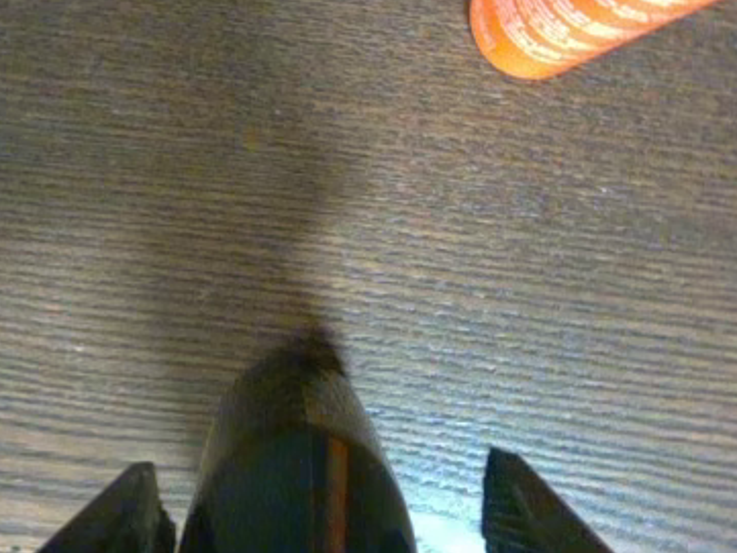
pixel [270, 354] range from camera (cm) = 14.8
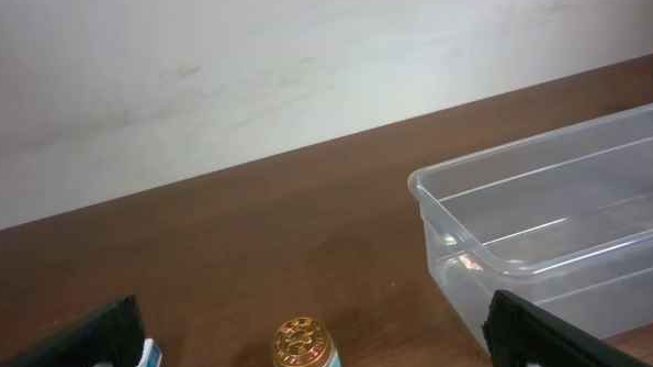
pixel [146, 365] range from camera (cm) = 26.7
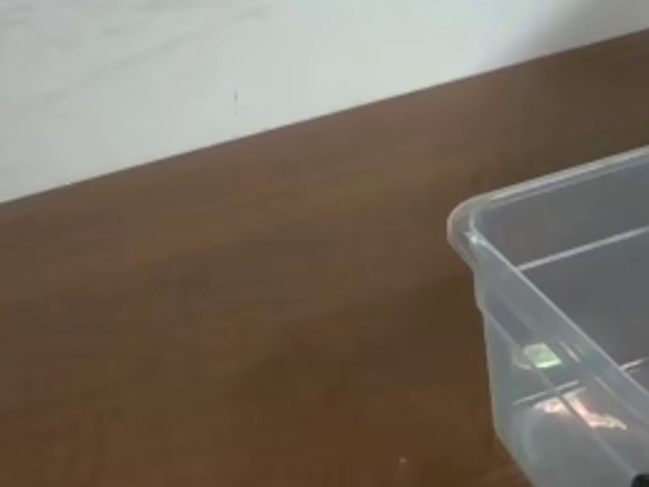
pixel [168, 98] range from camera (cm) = 60.0
